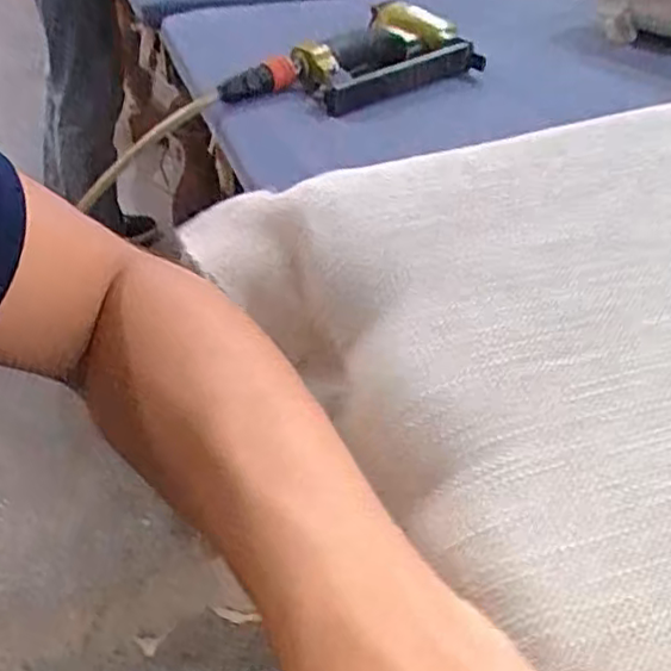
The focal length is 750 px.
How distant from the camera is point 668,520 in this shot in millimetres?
256

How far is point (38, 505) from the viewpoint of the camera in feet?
4.237

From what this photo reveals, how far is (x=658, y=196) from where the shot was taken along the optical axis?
0.382m

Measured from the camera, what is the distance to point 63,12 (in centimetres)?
139.9

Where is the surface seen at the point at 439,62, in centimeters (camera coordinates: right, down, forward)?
(9.8, -25.8, 70.5)

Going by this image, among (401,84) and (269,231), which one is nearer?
(269,231)

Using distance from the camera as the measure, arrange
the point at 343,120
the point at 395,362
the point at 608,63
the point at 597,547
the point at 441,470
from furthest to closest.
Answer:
1. the point at 608,63
2. the point at 343,120
3. the point at 395,362
4. the point at 441,470
5. the point at 597,547

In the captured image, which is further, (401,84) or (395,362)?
(401,84)

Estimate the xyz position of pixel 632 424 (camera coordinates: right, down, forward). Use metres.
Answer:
(0.113, 0.034, 0.285)

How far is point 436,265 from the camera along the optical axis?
35.8 cm

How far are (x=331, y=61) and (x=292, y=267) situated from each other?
1.314ft

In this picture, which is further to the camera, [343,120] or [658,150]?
[343,120]

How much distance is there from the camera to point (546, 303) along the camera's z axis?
13.13 inches

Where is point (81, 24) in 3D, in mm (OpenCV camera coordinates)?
(-477, -584, 1410)

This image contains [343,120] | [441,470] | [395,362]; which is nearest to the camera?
[441,470]

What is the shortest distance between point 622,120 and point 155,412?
0.322m

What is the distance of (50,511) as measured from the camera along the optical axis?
4.187 feet

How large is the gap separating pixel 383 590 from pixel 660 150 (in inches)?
12.35

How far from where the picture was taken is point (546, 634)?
232 millimetres

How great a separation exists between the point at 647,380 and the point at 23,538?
3.857ft

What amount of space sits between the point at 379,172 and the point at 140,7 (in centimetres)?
68.2

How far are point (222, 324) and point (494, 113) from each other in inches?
18.33

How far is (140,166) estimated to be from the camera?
190.9 centimetres
